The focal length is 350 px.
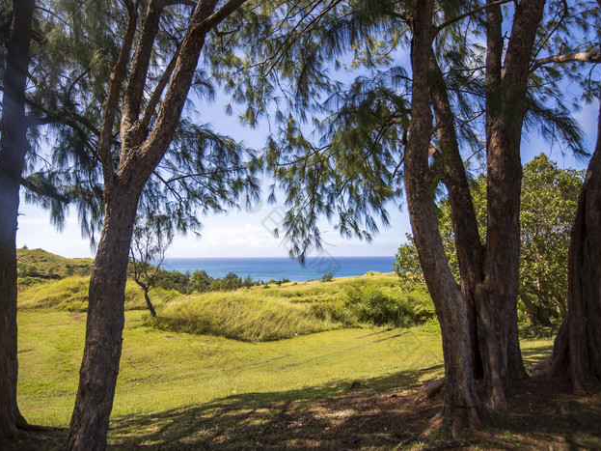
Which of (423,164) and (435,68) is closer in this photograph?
(423,164)

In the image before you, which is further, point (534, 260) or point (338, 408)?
point (534, 260)

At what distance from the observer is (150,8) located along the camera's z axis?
273cm

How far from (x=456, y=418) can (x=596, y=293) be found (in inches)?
54.2

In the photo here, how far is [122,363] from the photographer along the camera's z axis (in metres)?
6.04

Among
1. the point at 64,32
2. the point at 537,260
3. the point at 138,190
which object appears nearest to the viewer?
the point at 138,190

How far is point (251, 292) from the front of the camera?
11.6 meters

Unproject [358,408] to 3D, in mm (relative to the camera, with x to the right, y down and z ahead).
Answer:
(495, 1578, 3031)

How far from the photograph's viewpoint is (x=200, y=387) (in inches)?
199

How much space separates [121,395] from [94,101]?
3950 millimetres

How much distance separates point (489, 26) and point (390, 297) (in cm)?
859

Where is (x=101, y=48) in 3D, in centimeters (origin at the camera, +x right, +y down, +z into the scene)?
(-204, -181, 351)

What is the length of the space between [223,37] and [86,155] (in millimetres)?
2207

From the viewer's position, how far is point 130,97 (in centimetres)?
267

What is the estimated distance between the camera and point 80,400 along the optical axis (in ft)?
6.64

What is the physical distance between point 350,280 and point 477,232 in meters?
13.0

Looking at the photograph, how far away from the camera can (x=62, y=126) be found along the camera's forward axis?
3.88 m

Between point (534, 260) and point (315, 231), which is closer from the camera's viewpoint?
point (315, 231)

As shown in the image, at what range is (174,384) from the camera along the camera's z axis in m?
5.38

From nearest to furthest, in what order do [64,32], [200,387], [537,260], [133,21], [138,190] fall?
1. [138,190]
2. [133,21]
3. [64,32]
4. [200,387]
5. [537,260]

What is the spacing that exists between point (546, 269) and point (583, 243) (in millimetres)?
3807

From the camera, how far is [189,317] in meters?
8.62

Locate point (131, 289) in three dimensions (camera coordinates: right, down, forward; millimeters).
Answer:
(-5478, 2063, 11126)
